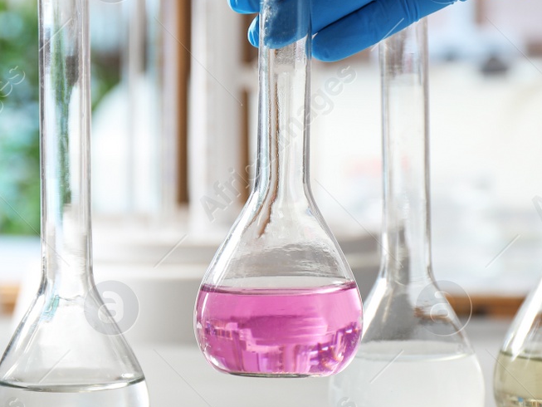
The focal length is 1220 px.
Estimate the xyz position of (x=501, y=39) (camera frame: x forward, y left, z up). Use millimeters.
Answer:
(3027, -578, 410)

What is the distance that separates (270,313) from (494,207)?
171 cm

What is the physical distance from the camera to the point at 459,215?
221 cm

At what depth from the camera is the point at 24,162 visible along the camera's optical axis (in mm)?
4085

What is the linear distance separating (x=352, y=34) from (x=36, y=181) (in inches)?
127

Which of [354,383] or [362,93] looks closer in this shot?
[354,383]

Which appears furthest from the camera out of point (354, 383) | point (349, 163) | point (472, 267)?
point (349, 163)

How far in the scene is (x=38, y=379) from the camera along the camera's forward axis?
612 mm

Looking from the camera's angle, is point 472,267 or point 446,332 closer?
point 446,332

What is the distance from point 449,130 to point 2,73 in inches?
84.8

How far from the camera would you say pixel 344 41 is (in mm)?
915

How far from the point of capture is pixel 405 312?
679 millimetres

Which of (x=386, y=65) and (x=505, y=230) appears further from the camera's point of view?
(x=505, y=230)

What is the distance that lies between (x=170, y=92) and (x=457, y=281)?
55 centimetres

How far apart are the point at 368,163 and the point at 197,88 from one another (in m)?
1.11

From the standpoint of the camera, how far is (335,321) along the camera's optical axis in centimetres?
59

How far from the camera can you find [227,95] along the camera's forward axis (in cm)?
141

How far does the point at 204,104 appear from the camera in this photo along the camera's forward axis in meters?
1.40

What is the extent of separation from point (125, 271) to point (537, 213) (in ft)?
3.85

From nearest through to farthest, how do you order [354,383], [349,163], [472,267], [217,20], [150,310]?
[354,383], [150,310], [217,20], [472,267], [349,163]

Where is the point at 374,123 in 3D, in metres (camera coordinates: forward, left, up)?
(2.51, -0.21, 0.17)

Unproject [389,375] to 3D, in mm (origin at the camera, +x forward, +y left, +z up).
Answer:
(666, -65, -93)

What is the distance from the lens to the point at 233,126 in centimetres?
142
